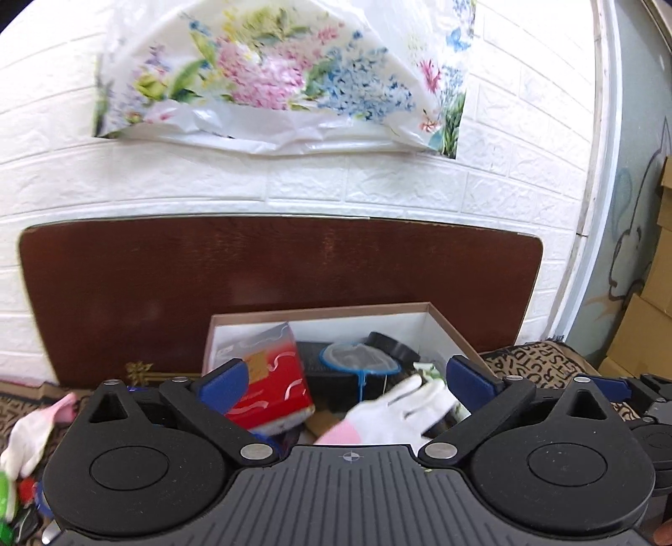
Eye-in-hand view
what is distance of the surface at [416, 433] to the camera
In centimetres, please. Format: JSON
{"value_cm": 26.1}
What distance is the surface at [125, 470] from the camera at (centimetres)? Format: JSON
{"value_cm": 4.4}
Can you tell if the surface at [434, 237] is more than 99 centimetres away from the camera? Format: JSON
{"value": false}
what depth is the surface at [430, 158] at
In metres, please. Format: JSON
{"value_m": 0.421}
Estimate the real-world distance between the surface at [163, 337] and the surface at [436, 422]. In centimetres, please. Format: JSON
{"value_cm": 35.4}
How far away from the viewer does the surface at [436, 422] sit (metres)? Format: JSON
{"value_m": 0.272}
